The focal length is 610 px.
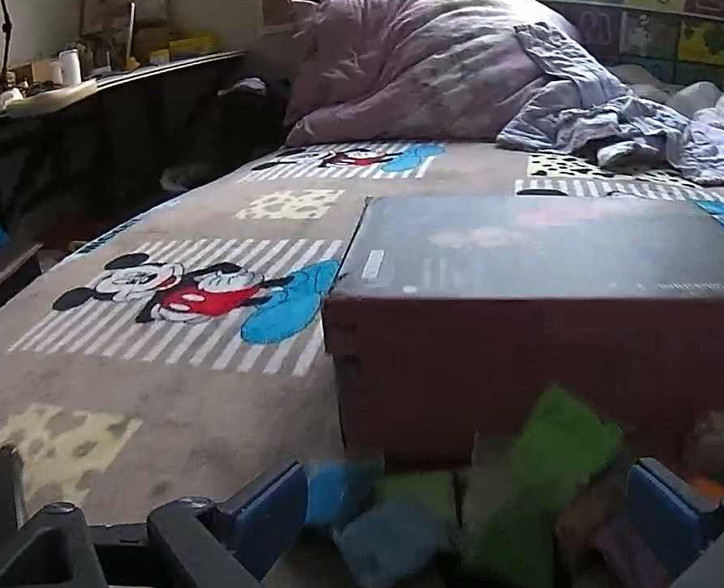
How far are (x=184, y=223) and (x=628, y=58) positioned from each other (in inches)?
54.65

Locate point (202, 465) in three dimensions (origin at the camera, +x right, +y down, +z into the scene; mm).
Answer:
(-105, 107, 371)

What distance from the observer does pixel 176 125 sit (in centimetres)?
199.8

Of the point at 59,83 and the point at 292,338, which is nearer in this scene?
the point at 292,338

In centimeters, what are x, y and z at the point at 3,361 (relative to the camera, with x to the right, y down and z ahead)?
(-35.8, 6.0, 52.3)

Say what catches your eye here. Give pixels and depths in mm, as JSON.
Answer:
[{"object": "heaped lilac quilt", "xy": [424, 57], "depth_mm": 1252}, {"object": "green block", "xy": [563, 439], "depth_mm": 288}, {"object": "blue block", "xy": [383, 541], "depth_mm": 281}, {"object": "dark desk", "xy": [156, 95], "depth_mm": 1974}, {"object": "dark red box", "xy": [554, 341], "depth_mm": 301}]

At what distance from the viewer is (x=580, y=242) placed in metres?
0.369

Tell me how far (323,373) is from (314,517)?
0.171 metres

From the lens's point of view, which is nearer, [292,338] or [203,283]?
[292,338]

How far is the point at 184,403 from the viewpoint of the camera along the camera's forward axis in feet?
1.430

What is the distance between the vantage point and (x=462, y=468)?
1.097 feet

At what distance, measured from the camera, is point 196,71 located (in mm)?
1902

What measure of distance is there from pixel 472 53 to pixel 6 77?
1307mm

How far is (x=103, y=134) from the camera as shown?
2.031 metres

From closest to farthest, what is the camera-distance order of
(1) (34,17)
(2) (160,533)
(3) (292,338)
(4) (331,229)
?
1. (2) (160,533)
2. (3) (292,338)
3. (4) (331,229)
4. (1) (34,17)

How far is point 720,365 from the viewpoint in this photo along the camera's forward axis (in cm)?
30.0

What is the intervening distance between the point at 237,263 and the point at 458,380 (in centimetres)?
42.2

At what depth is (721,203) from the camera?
0.779 m
